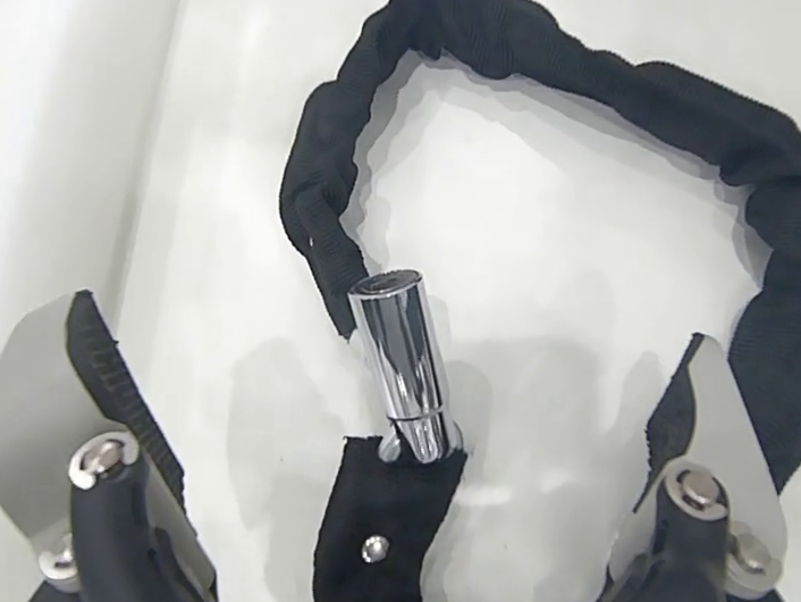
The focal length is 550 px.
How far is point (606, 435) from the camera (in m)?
0.15
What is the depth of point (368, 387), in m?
0.17
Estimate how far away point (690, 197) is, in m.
0.17
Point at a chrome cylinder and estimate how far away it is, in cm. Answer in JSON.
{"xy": [389, 304], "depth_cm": 12.2}
